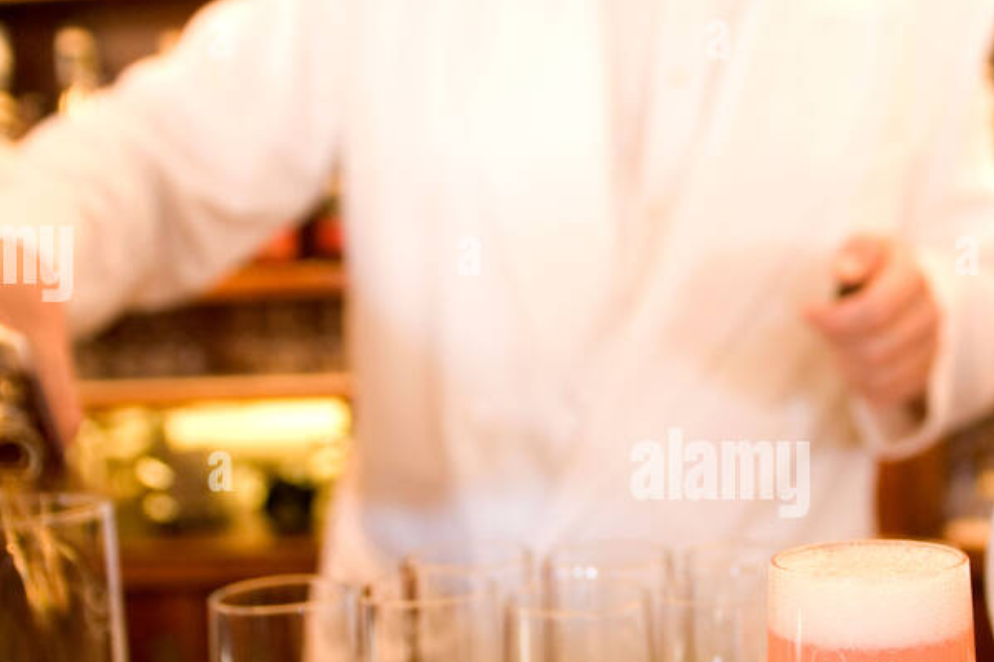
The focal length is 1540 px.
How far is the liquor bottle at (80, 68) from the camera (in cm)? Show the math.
Edge pixels: (66, 24), (72, 106)
Actual span: about 14.4 cm
Span in the image = sqrt((72 - 66)^2 + (106 - 24)^2) = 82 px
Distance = focal length * actual span / span in the image = 1540 * 14.4 / 82 = 270.4 cm
